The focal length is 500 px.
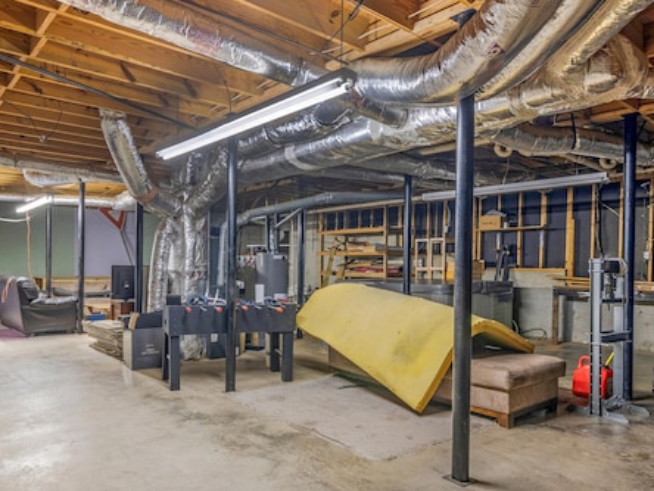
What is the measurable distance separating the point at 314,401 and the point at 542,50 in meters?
2.99

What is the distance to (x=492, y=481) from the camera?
2724 millimetres

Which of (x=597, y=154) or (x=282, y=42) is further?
(x=597, y=154)

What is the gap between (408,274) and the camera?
5.95 meters

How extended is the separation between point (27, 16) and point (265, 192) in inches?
259

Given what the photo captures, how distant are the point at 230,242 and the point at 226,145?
1.15m

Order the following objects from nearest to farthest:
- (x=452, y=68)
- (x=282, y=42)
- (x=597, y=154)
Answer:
1. (x=452, y=68)
2. (x=282, y=42)
3. (x=597, y=154)

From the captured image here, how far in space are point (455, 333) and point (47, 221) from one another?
8.88 metres

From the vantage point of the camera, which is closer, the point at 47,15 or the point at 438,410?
the point at 47,15

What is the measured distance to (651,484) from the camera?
2.79m

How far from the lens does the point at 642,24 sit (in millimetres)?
3534

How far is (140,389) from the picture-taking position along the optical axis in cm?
435

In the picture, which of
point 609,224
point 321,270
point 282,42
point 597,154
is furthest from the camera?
point 321,270

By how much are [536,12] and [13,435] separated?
3.74m

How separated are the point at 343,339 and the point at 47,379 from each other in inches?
114

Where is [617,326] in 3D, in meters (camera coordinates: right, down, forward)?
(2.41, 0.69, 4.38)

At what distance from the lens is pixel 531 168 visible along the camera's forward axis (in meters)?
7.27

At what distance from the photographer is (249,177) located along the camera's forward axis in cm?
548

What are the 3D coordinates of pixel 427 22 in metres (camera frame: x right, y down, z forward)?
(0.58, -1.31, 3.11)

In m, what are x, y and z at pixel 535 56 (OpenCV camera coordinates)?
(0.91, -0.82, 2.35)

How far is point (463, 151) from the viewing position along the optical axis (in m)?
2.86

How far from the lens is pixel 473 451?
3.15 m

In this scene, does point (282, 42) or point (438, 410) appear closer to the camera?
point (282, 42)
